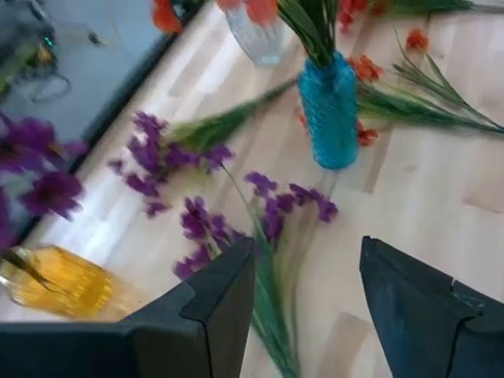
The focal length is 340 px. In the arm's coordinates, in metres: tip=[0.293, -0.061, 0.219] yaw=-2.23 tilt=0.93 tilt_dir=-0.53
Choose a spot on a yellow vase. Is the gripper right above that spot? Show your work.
Yellow vase: pixel (55, 282)
Where the gripper would land: (333, 351)
Gap right in the picture ≈ -0.256 m
Gap up in the picture ≈ 0.056 m
Picture right, in the arm's axes = (cos(yaw), sin(yaw)) = (cos(-2.23), sin(-2.23)) = (-0.612, -0.790)
Picture up, in the arm's axes = (-sin(yaw), cos(yaw)) = (0.790, -0.612)
Move = gap right · picture right + gap up · picture up = -0.256 · (-0.612, -0.790) + 0.056 · (0.790, -0.612) = (0.201, 0.168) m
Target = tip + move = (0.293, -0.061) + (0.201, 0.168) = (0.494, 0.107) m
Distance to move = √(0.201² + 0.168²) = 0.262 m
Lined up (within 0.02 m)? 0.262 ≥ 0.02, so no
